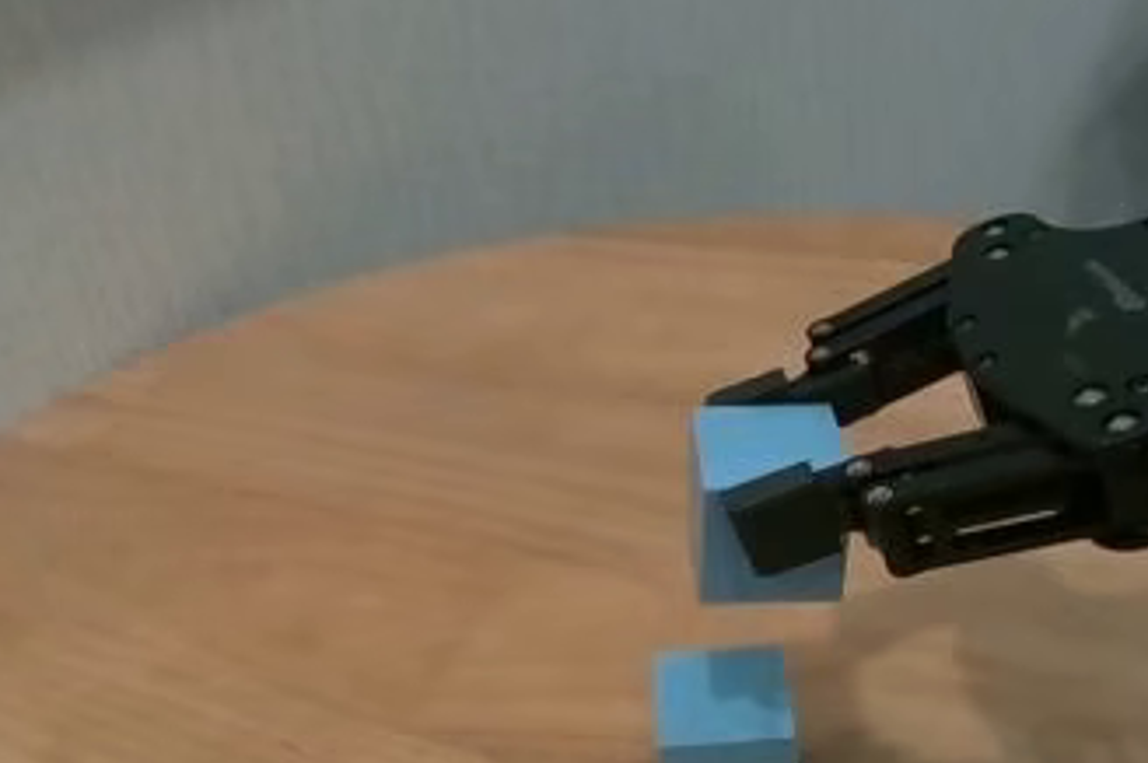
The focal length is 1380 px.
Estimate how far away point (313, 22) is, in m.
0.581
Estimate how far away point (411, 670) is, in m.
0.379
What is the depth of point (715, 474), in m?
0.274
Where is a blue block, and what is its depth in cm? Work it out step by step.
Location: (726, 701)
Endpoints: (661, 745), (793, 736)
Span in the image = √((793 - 661)² + (745 - 736)²) = 132 px
True span ≈ 2.9 cm
Distance from the camera = focal length × true span / span in the image = 1380 × 2.9 / 132 = 30.3 cm
